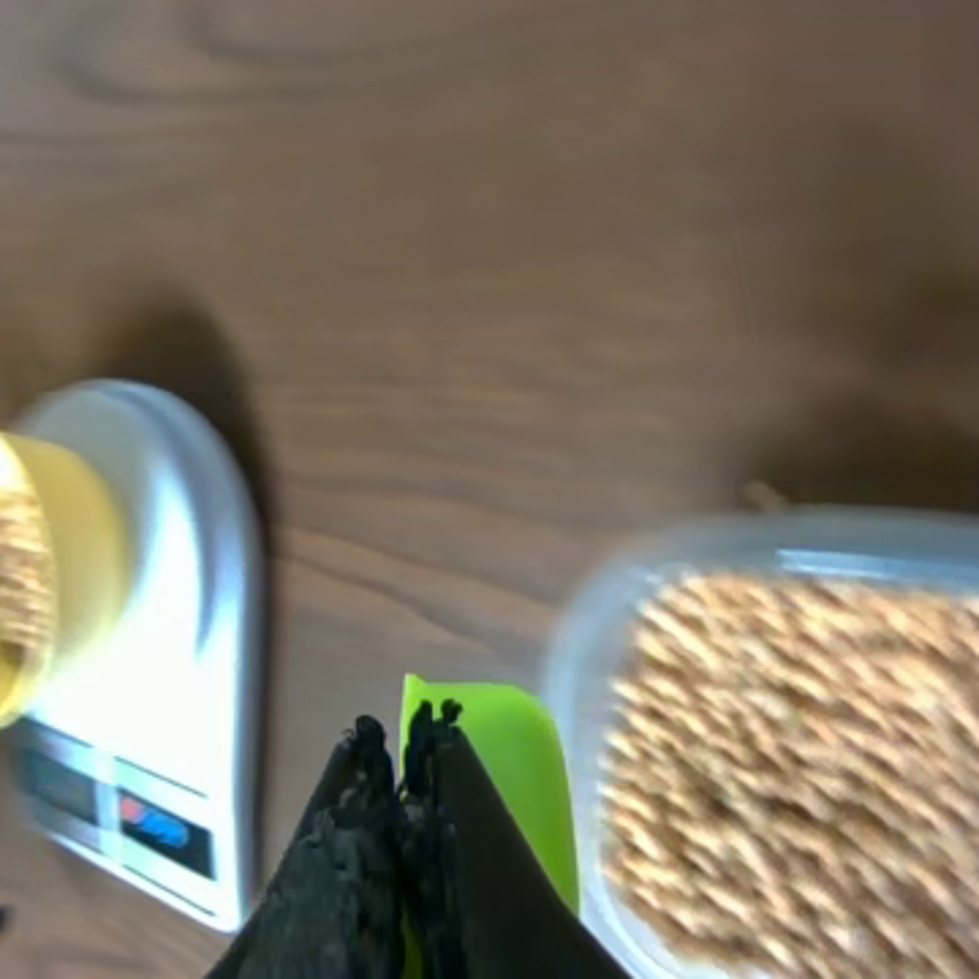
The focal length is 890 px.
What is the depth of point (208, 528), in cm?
33.8
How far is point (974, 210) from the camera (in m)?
0.22
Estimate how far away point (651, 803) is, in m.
0.21
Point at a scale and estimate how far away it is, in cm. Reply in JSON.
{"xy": [140, 724], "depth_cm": 37.5}
